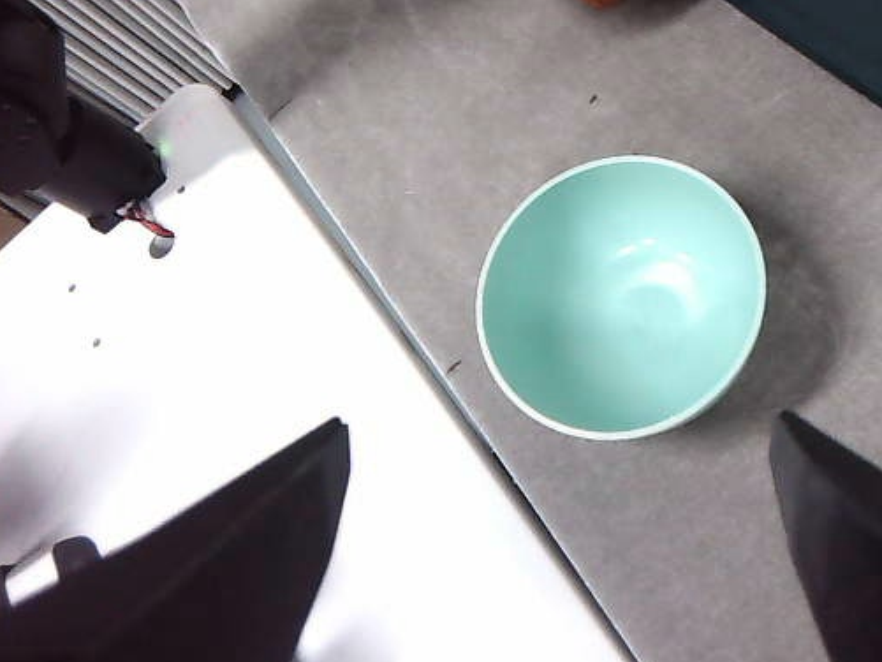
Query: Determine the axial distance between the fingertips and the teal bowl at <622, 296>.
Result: Estimated 23.6 centimetres.
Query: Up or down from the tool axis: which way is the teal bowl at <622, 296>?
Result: Go down.
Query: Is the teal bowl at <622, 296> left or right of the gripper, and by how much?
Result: Probably 2.9 centimetres to the right.
